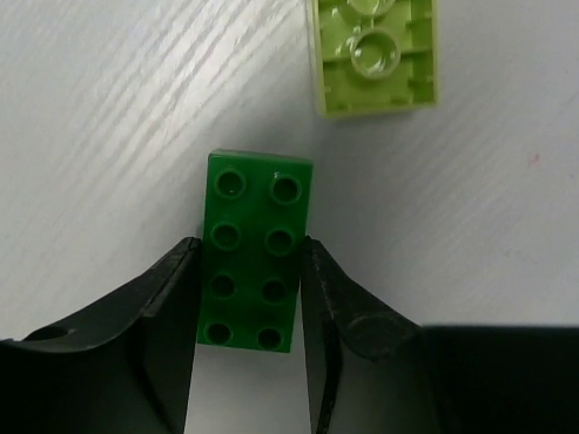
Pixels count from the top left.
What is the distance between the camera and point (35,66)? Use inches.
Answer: 5.4 inches
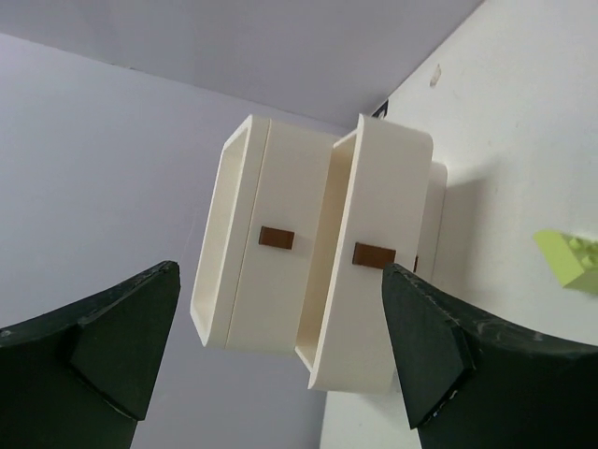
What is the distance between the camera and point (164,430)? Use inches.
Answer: 25.8 inches
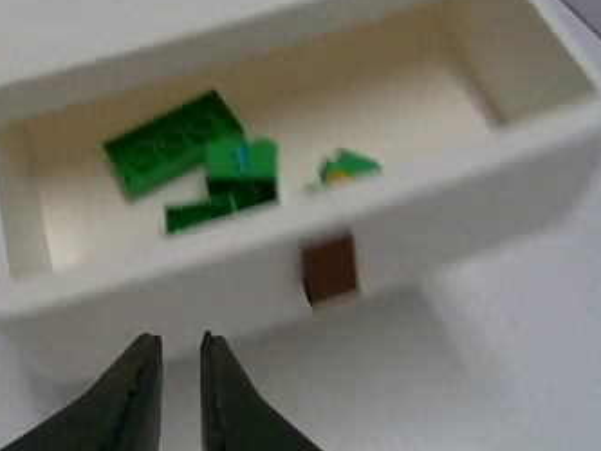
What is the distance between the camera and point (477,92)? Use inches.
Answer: 14.4 inches
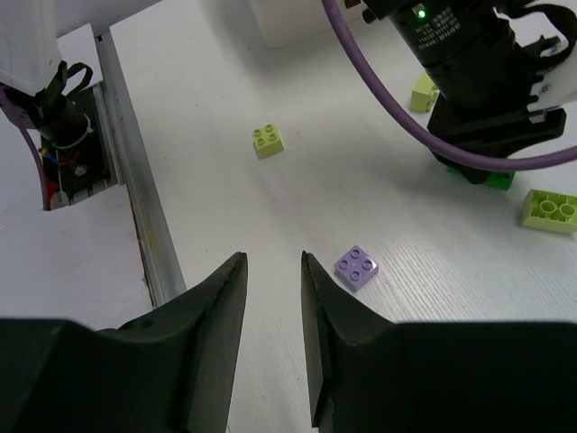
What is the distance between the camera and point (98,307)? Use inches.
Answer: 16.0 inches
